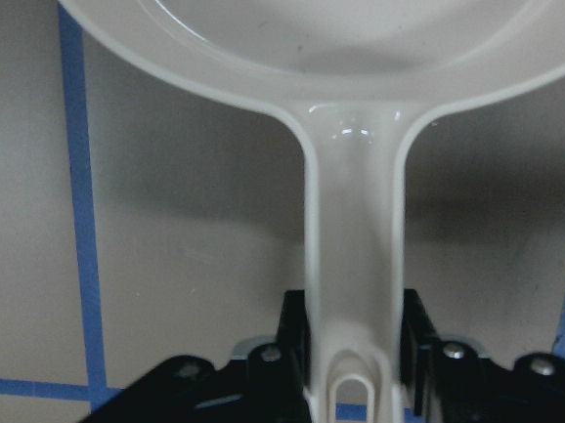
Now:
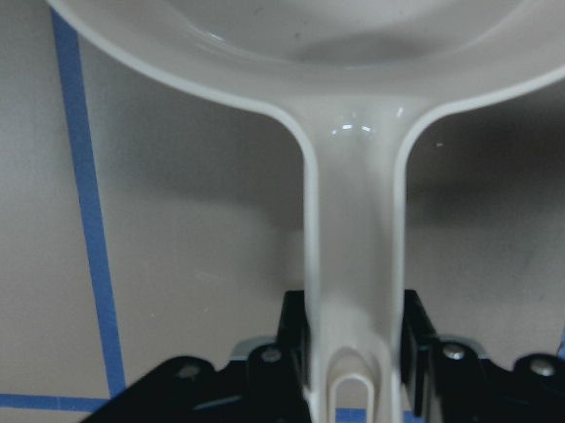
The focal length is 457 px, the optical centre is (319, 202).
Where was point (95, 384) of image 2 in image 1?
[74, 373]
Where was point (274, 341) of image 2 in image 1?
on the gripper
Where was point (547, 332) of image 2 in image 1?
[543, 325]
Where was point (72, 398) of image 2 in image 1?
[48, 383]
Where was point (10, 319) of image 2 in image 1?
out of view
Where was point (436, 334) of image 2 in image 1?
on the gripper
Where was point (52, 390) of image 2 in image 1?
[27, 374]
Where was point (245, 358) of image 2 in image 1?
on the gripper
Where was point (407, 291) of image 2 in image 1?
on the gripper
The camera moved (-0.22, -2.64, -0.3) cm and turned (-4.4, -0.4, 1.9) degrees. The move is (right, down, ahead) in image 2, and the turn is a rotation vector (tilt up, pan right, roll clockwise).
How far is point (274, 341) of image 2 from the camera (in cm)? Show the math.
In image 1: it moves with the camera, so can't triangulate
Estimated depth ≈ 11.6 cm
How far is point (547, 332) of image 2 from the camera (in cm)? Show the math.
In image 1: (543, 325)
Lens distortion: small
With the camera's turn undone = (543, 325) rotated by (4.4, 0.4, -1.9) degrees = (546, 281)
Disparity in y = 281 - 332 = -51 px
Pixels from centre = 281 - 202 = 79 px
Depth = (focal length * move down - pixels from centre * move ahead) / disparity = (457 * (-2.64) - 79 * (-0.3)) / (-51) = (-1206.48 - (-23.7)) / (-51) = -1182.78 / (-51) = 23.2 cm
